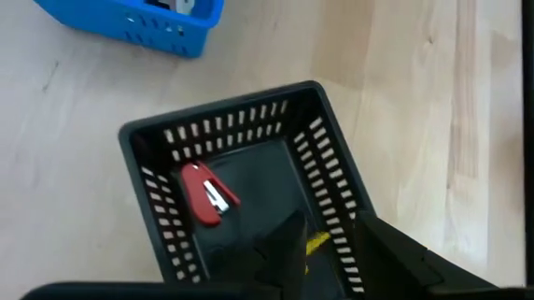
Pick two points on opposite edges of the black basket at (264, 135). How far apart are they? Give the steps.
True size ≈ 11.7 cm
Edges: (155, 251), (369, 201)
Size in the image = √((369 - 155)² + (251 - 201)²) = 220 px
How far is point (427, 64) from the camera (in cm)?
29.5
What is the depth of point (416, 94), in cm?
28.2
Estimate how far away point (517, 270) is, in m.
0.275
